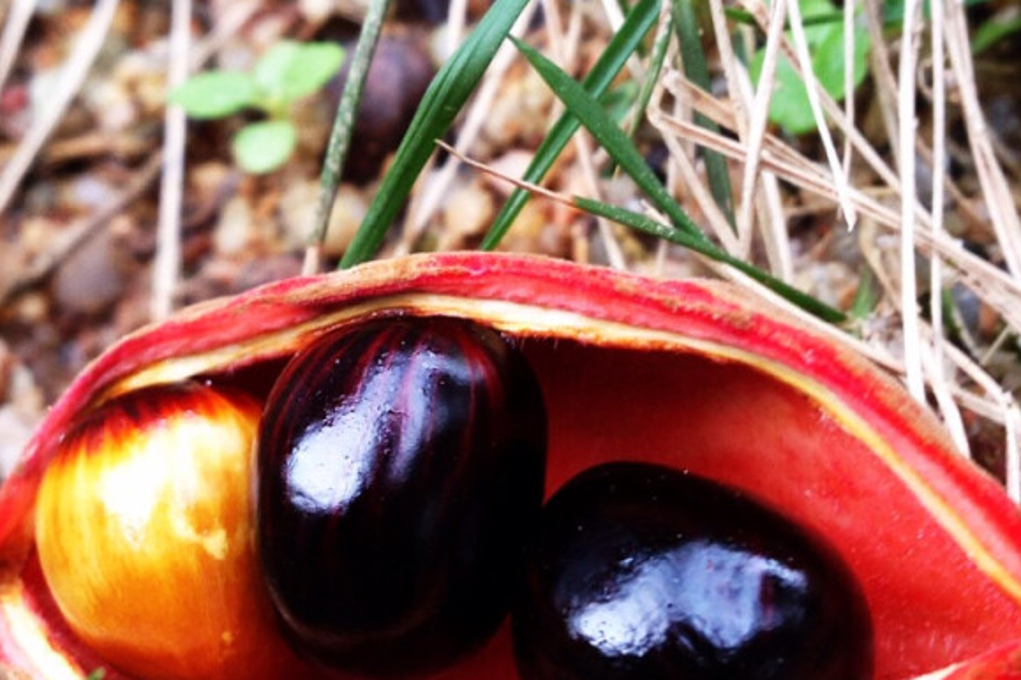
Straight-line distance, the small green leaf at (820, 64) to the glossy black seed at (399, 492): 4.5 cm.
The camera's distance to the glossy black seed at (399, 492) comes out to 12.9 cm.
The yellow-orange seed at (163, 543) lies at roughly 13.4 cm from the camera.
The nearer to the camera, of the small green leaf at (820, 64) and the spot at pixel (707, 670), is the spot at pixel (707, 670).
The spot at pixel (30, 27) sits 19.0 cm from the camera.
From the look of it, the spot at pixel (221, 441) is 13.7 cm from the camera.
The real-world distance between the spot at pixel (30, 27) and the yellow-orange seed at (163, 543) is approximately 6.6 cm.
